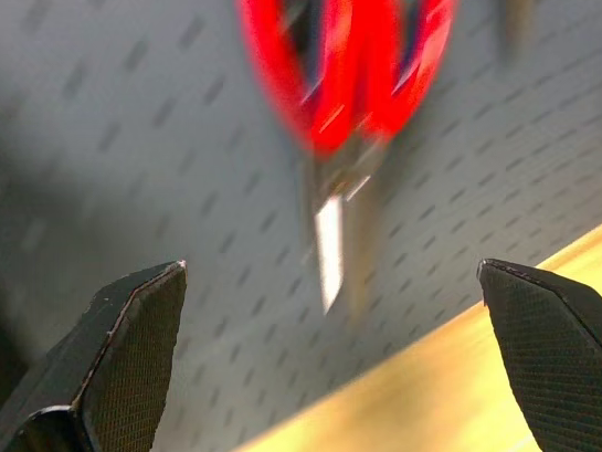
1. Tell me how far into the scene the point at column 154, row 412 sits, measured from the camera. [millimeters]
Looks like 78 millimeters.
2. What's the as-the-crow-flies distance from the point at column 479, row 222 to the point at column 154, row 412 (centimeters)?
approx 27.0 centimeters
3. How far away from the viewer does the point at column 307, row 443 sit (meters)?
I'd say 0.290 meters.
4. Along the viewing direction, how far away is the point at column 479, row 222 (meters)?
About 0.300 meters from the camera.
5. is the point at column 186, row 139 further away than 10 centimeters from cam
yes
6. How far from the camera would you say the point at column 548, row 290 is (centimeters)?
7.9 centimeters or so.
